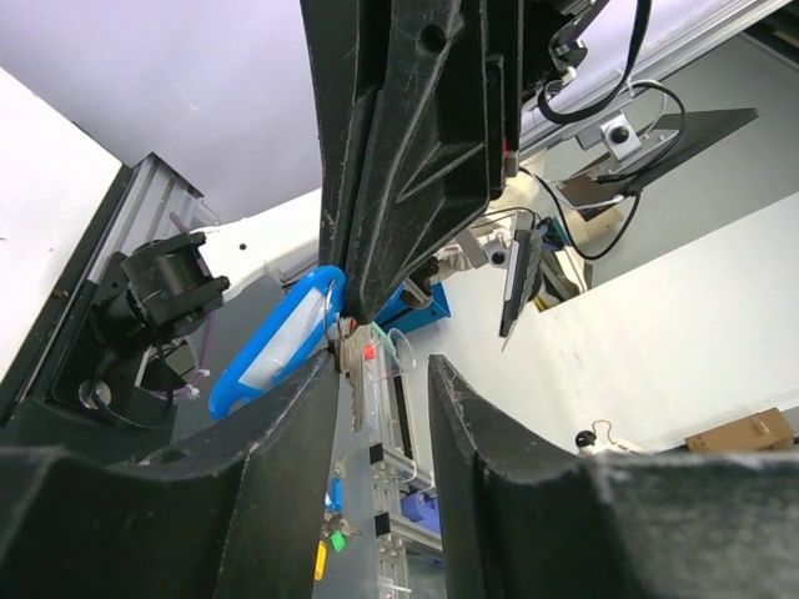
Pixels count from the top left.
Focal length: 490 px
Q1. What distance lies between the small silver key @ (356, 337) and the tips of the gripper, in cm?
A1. Something like 1 cm.

